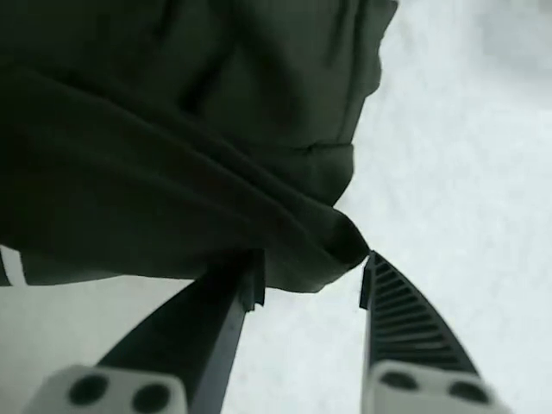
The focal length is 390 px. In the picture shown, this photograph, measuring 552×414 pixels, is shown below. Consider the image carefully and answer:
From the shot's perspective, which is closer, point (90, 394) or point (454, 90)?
point (90, 394)

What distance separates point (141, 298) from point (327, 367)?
0.272 feet

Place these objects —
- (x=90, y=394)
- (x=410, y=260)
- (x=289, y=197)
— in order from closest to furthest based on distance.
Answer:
(x=90, y=394) → (x=289, y=197) → (x=410, y=260)

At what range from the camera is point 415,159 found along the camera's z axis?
5.54 inches

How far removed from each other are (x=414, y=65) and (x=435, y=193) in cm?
4.6

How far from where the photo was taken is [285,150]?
0.122m

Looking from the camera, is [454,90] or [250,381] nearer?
[454,90]

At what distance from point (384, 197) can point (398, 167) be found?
1.2cm

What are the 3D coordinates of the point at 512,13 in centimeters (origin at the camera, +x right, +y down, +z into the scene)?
(7.8, -6.1, 12.7)

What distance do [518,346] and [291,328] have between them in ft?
0.315

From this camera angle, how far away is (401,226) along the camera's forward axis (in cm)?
14.8

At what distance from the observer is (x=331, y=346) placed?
0.164m

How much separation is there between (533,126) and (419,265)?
6.3 centimetres

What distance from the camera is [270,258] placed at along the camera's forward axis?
132mm

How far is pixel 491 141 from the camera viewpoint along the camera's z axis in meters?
0.139

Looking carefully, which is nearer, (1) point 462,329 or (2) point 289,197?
(2) point 289,197

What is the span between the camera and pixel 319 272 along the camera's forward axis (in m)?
0.130

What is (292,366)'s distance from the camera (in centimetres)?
16.8

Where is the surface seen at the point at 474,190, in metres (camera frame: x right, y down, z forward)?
(0.075, -0.004, 0.144)

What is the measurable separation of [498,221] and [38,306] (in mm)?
182

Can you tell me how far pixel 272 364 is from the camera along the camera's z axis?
0.548ft

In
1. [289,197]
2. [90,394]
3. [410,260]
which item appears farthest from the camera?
[410,260]

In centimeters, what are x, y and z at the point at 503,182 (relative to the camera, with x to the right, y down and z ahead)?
(8.4, -0.7, 14.3)
